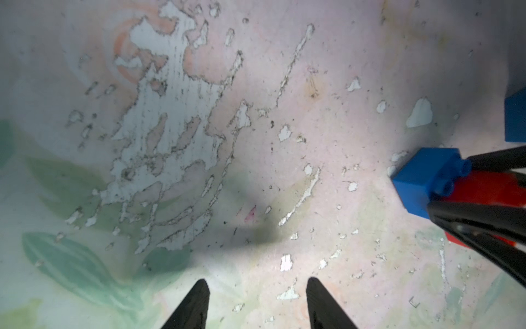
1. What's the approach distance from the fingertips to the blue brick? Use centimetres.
3.3
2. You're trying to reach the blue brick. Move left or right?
right
